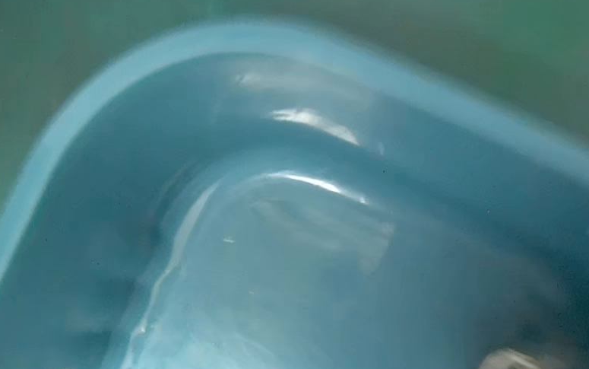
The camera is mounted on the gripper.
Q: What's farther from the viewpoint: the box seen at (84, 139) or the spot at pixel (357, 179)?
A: The spot at pixel (357, 179).
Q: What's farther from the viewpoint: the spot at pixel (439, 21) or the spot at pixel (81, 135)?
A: The spot at pixel (439, 21).
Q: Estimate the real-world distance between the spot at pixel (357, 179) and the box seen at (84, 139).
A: About 0.092 m.
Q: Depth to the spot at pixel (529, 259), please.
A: About 0.168 m.
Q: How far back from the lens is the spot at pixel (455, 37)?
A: About 0.186 m.
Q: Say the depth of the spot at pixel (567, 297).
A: About 0.165 m.
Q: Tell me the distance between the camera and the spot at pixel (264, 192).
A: About 0.176 m.
